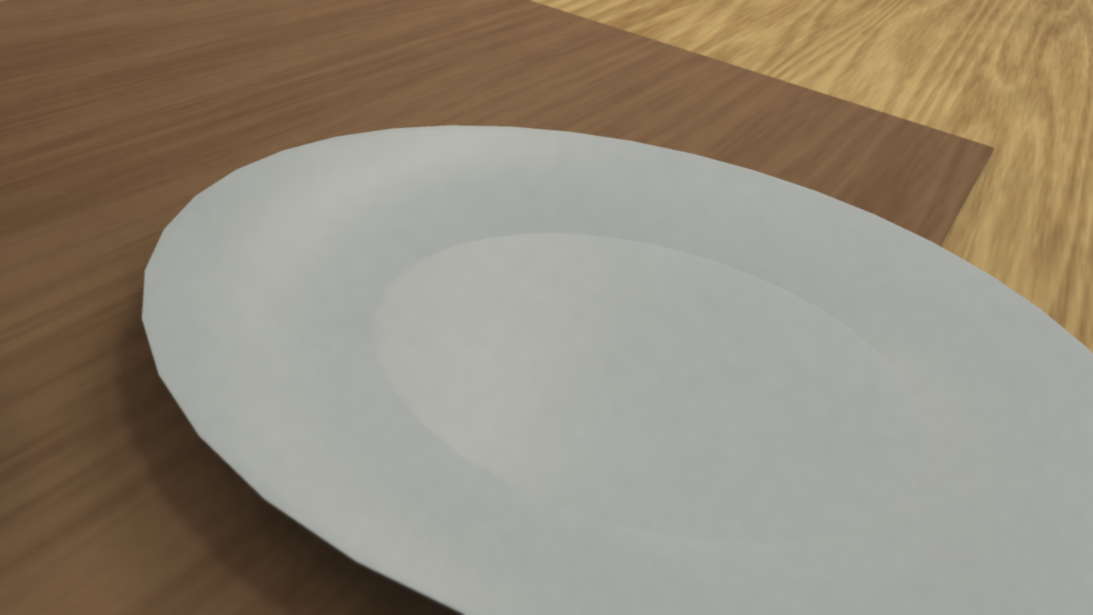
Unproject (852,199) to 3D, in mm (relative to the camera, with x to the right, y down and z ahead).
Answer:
(107, -38, 411)

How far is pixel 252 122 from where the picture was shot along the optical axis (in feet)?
1.210

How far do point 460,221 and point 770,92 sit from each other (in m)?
0.240

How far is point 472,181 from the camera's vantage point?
33.2cm

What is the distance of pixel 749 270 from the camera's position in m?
0.330

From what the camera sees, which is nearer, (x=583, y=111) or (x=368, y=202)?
(x=368, y=202)

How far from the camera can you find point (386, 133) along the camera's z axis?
0.337 metres

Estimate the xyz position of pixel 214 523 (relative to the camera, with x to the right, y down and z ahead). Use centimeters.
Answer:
(-5.8, 3.8, 20.4)

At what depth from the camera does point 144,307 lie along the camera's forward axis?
231 mm

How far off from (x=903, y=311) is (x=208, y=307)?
18.1 cm

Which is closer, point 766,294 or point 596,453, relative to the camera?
point 596,453

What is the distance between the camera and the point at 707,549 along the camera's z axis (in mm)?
215

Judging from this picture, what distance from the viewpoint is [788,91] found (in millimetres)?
518

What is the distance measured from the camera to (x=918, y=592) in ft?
0.673

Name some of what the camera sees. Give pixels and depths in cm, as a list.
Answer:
- plate (624, 382): 26.4 cm

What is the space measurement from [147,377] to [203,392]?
0.034 m

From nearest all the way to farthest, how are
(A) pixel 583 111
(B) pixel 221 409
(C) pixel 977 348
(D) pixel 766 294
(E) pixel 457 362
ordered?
(B) pixel 221 409, (E) pixel 457 362, (C) pixel 977 348, (D) pixel 766 294, (A) pixel 583 111

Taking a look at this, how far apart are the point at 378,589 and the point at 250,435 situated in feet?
0.113
